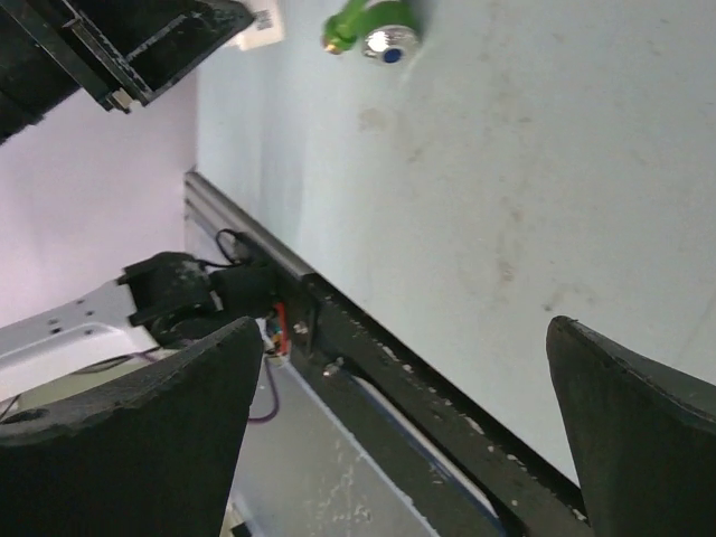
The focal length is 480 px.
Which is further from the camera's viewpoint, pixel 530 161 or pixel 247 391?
pixel 530 161

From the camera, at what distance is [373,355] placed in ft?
1.44

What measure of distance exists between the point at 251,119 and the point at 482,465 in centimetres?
44.5

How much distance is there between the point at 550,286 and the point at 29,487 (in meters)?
0.27

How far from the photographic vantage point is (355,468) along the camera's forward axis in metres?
0.49

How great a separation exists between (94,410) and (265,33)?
29.4 cm

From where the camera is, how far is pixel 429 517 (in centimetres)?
40.0

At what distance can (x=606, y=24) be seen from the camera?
229 millimetres

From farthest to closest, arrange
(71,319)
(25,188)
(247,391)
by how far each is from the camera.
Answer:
(25,188), (71,319), (247,391)

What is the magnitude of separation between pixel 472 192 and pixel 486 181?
0.045ft

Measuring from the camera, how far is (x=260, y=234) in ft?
1.95

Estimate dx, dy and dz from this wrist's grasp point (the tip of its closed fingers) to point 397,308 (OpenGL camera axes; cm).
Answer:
(2.0, -1.5, -25.2)

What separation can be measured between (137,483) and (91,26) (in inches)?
10.11

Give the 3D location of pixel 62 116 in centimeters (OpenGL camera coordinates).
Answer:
(-37.9, 19.6, -65.5)

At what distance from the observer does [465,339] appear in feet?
1.12

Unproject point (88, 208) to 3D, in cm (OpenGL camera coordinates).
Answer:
(-38.3, 8.6, -72.6)

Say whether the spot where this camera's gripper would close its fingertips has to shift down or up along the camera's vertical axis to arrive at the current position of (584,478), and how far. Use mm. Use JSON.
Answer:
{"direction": "down", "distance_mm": 34}

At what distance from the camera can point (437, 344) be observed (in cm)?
36.7

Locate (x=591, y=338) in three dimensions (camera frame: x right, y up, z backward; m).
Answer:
(0.057, -0.017, -0.113)

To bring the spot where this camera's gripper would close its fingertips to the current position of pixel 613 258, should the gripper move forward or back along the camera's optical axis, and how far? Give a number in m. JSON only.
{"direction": "forward", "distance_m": 0.096}

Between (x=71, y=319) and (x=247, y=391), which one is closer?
(x=247, y=391)

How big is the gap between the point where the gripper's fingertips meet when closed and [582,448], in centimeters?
6.0

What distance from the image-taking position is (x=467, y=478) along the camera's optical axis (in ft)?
1.19

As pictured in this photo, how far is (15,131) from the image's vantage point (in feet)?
0.94

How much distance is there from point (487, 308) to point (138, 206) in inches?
24.42

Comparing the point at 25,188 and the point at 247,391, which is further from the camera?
the point at 25,188

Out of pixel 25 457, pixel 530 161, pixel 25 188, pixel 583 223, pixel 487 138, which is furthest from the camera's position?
pixel 25 188
